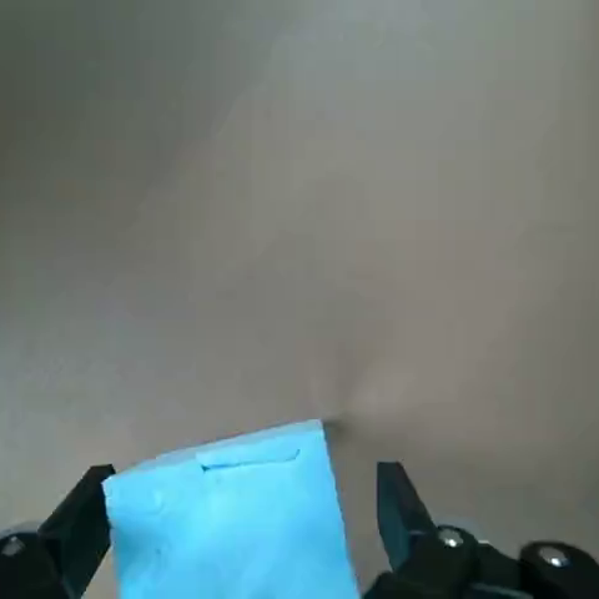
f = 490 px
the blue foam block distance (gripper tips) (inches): 1.3
